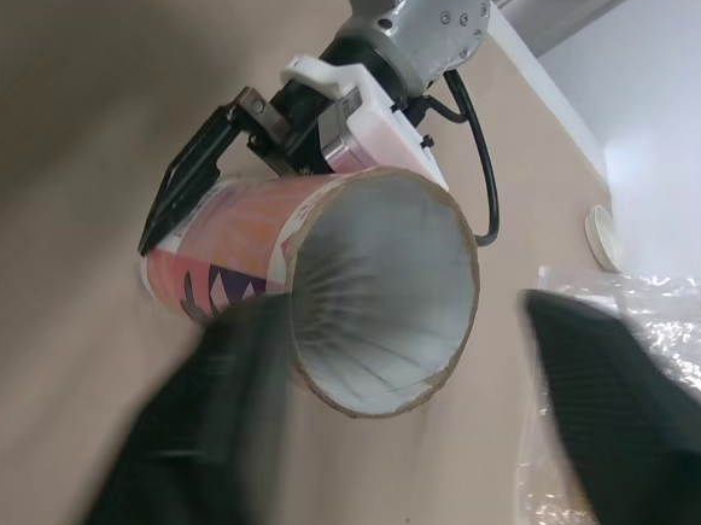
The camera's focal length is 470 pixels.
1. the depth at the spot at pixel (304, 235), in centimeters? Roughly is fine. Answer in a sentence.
Seen from the camera, the spot at pixel (304, 235) lies at a depth of 11cm.
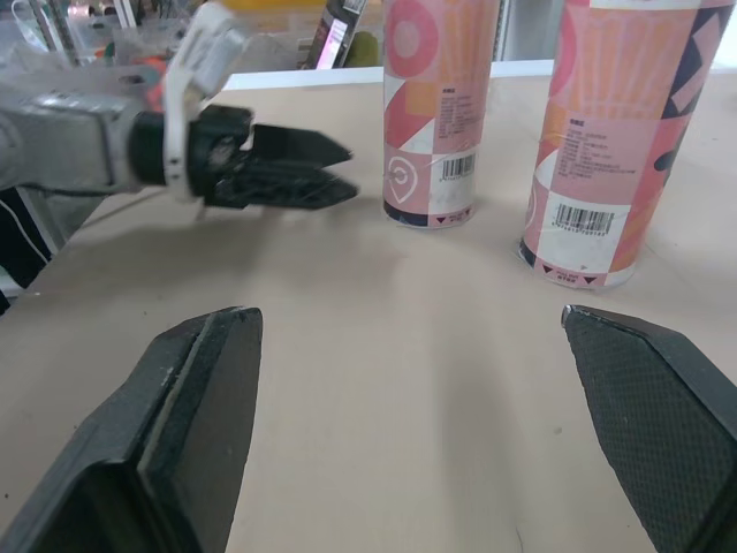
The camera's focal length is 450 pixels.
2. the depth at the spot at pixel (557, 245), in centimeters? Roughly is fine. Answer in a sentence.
Seen from the camera, the spot at pixel (557, 245) lies at a depth of 24cm.
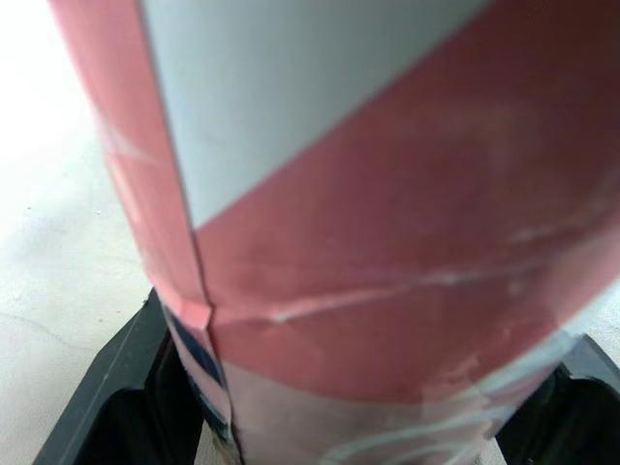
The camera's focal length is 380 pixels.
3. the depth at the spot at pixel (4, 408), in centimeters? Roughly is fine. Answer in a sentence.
Seen from the camera, the spot at pixel (4, 408) lies at a depth of 9cm.
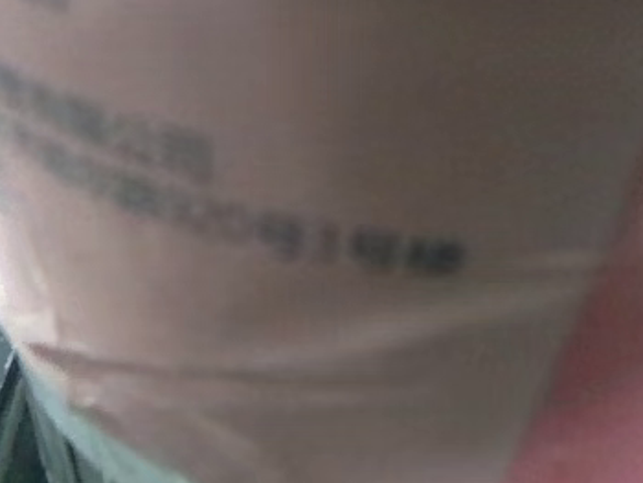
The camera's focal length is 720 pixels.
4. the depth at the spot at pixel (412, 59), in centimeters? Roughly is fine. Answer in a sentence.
Seen from the camera, the spot at pixel (412, 59) lies at a depth of 4cm.
